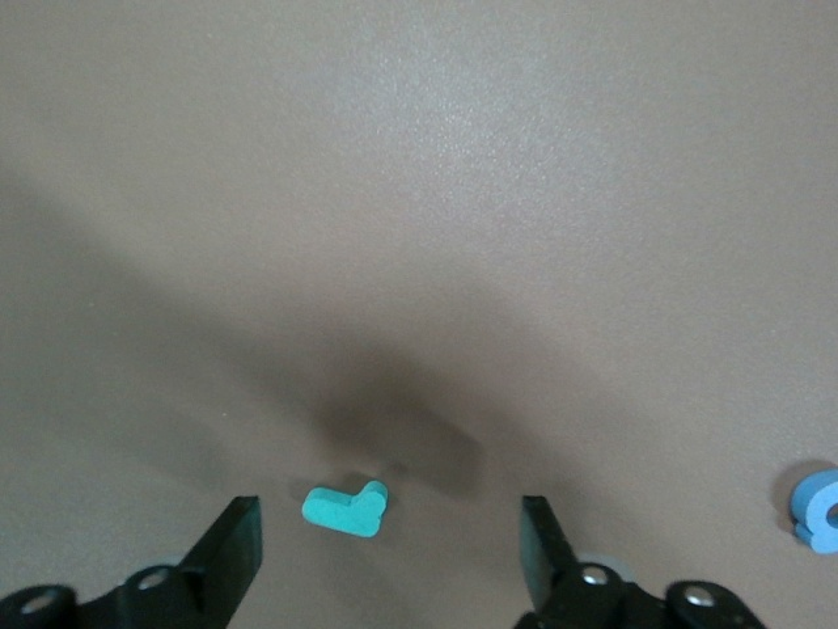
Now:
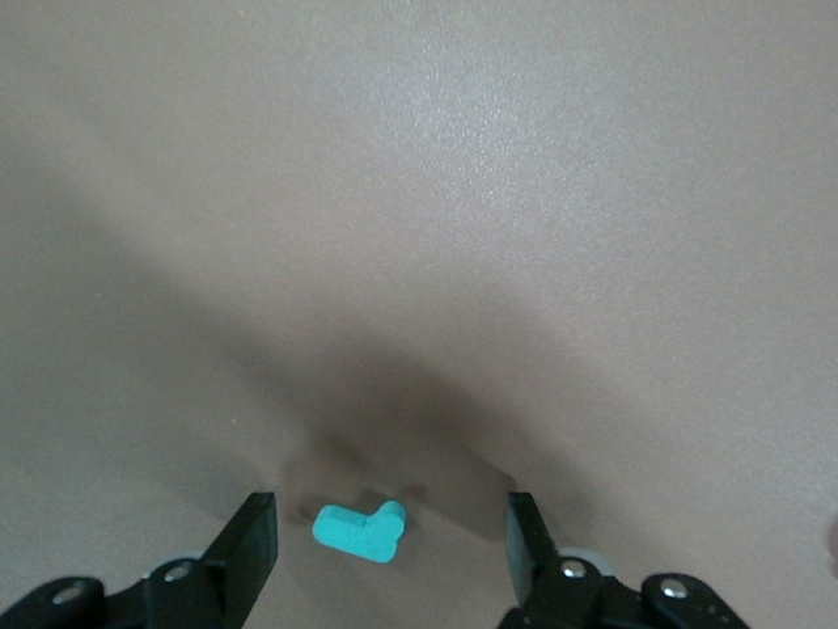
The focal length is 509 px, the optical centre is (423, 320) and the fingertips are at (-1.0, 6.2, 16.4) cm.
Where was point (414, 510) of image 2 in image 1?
[395, 488]
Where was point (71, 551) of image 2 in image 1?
[81, 544]
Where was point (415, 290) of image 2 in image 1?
[385, 286]
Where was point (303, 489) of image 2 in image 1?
[291, 474]
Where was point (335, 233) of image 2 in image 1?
[309, 237]
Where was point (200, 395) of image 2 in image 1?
[191, 392]
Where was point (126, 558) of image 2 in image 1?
[132, 547]
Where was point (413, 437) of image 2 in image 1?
[391, 421]
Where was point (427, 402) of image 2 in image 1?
[404, 389]
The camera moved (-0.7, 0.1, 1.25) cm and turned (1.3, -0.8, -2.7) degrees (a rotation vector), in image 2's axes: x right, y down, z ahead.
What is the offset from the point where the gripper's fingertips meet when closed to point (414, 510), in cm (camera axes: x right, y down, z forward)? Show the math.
Same point in image 1: (395, 488)
Lens distortion: small
Corrected for the turn = (395, 488) rotated by (-1.3, 0.8, 2.7) degrees = (394, 499)
Parallax in x = 394 − 414 = -20 px
Pixels from centre = 394 − 423 = -29 px
Depth = (focal length × move right − pixels from centre × move ahead) / parallax = (509 × (-0.7) − (-29) × 1.25) / (-20) = (-356.3 − (-36.25)) / (-20) = -320.05 / (-20) = 16.0 cm
Right of the camera = (x − centre x) × depth / focal length = (414 − 423) × 16.0 / 509 = -0.3 cm
Down from the camera = (y − centre y) × depth / focal length = (510 − 320) × 16.0 / 509 = 6.0 cm
Offset = (right, down, depth) − fingertips = (-0.3, 6.0, 16.0) − (-1.0, 6.2, 16.4) = (0.7, -0.2, -0.4) cm
Between the fingers? yes
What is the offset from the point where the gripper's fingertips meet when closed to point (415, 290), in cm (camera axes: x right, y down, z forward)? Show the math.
Same point in image 1: (385, 286)
Lens distortion: small
Corrected for the turn = (385, 286) rotated by (-1.3, 0.8, 2.7) degrees = (394, 296)
Parallax in x = 394 − 415 = -21 px
Pixels from centre = 394 − 423 = -29 px
Depth = (focal length × move right − pixels from centre × move ahead) / parallax = (509 × (-0.7) − (-29) × 1.25) / (-21) = (-356.3 − (-36.25)) / (-21) = -320.05 / (-21) = 15.2 cm
Right of the camera = (x − centre x) × depth / focal length = (415 − 423) × 15.2 / 509 = -0.2 cm
Down from the camera = (y − centre y) × depth / focal length = (290 − 320) × 15.2 / 509 = -0.9 cm
Offset = (right, down, depth) − fingertips = (-0.2, -0.9, 15.2) − (-1.0, 6.2, 16.4) = (0.8, -7.1, -1.2) cm
Between the fingers? no
